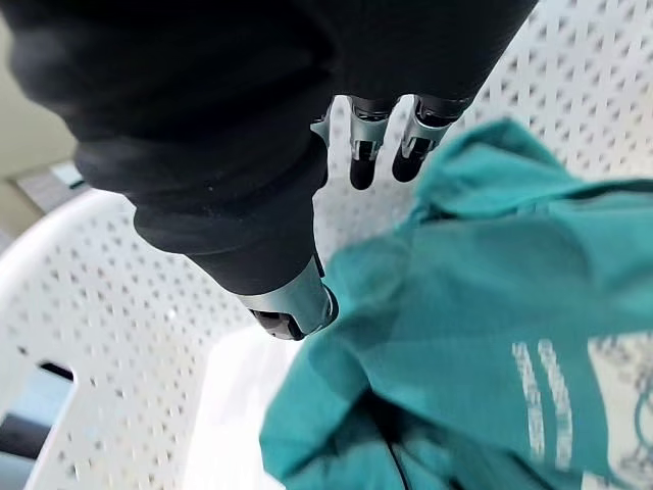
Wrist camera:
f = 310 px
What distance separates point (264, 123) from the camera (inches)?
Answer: 1.8 inches
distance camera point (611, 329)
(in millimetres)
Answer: 117 millimetres
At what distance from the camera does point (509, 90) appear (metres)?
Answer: 0.205 metres
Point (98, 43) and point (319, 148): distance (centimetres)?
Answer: 4.0 centimetres
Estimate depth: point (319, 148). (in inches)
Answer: 2.5 inches
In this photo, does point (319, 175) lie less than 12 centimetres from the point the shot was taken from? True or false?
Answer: true
